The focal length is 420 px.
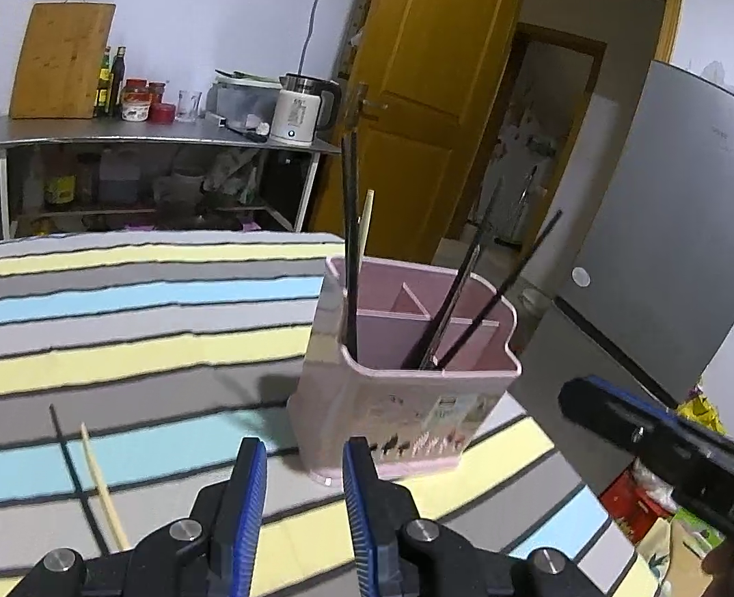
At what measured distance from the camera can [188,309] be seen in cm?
41.7

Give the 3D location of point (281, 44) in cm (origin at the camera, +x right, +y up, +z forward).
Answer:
(-30.9, 106.5, 149.1)

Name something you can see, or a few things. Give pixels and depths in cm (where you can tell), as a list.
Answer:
- metal shelf [150, 143]
- black chopstick [67, 455]: 22.6 cm
- wooden chopstick [103, 489]: 21.7 cm
- grey fridge [676, 246]
- striped tablecloth [40, 342]: 30.0 cm
- pink utensil holder [406, 403]: 27.4 cm

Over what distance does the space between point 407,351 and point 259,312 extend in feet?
0.70

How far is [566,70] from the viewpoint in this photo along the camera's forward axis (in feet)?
9.08

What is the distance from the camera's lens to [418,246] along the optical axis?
2.15 meters

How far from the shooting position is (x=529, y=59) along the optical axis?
3.02 metres

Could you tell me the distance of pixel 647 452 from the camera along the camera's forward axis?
0.12 metres

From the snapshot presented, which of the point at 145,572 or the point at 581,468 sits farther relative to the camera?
the point at 581,468

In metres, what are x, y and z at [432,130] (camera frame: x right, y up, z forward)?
(0.304, 0.742, 1.752)

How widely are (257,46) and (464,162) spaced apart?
1120mm

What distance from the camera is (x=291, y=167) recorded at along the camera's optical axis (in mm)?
1614

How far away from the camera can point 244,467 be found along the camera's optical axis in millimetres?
98

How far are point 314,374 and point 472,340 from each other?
13.0 cm

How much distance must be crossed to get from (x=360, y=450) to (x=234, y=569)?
1.98 inches

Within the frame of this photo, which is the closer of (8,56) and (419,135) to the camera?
(8,56)

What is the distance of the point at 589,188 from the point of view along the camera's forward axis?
2576 mm

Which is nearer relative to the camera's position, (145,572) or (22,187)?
(145,572)
